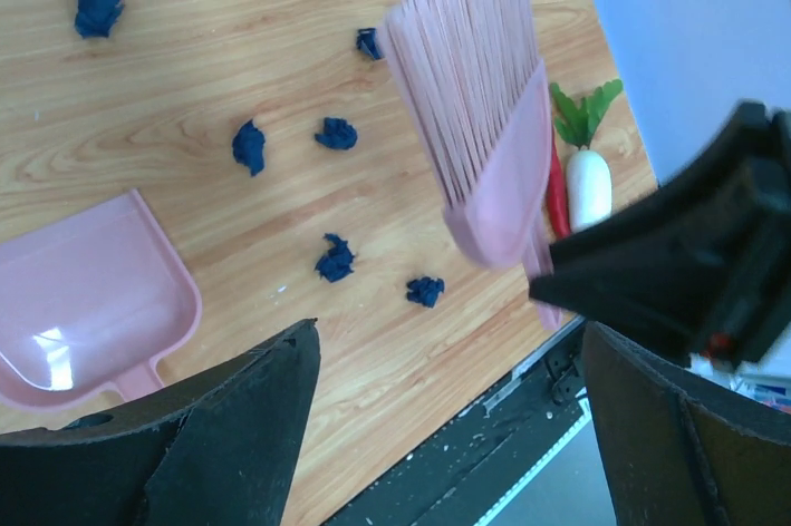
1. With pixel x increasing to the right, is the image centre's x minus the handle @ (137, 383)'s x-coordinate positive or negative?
positive
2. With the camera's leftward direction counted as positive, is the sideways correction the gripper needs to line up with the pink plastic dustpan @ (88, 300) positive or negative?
positive
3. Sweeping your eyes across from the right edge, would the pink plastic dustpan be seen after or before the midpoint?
after
